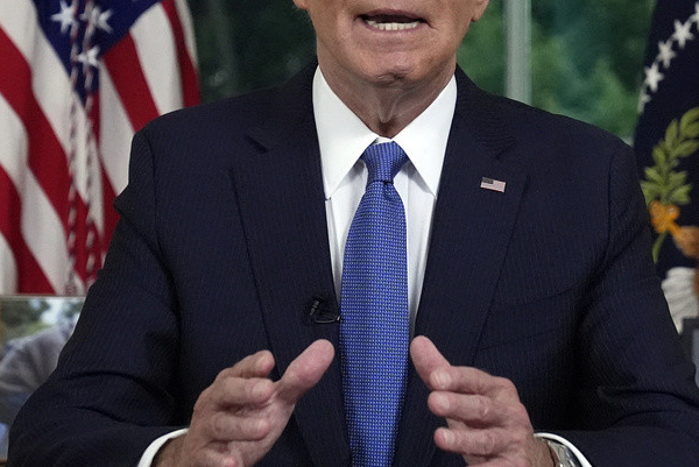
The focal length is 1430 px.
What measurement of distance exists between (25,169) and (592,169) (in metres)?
1.83

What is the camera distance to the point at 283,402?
1.36 meters

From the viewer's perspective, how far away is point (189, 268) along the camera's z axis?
179 cm

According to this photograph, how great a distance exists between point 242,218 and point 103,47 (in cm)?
172

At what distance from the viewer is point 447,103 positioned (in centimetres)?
197

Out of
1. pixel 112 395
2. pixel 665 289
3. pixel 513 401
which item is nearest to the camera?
pixel 513 401

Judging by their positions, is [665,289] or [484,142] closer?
[484,142]

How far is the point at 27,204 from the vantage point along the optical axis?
338 centimetres

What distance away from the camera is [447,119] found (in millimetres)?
1955

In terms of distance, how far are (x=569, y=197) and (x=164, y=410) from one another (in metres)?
0.59

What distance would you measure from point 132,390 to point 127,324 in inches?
3.2

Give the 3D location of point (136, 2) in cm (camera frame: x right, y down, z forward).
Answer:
(-51, -55, 340)

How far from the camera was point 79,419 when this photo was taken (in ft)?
5.47

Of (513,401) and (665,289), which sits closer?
(513,401)

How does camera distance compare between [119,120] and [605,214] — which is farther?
[119,120]

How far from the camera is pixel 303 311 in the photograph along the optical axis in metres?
1.75

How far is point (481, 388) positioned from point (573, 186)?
0.58m

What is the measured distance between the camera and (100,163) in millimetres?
3462

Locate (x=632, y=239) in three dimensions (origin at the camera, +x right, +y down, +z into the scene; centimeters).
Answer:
(37, 1, 186)

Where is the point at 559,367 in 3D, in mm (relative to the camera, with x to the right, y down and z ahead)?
(263, 167, 1787)

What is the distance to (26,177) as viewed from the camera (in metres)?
3.37

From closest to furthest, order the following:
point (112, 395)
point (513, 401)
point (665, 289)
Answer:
point (513, 401) < point (112, 395) < point (665, 289)

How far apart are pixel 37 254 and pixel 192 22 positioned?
30.7 inches
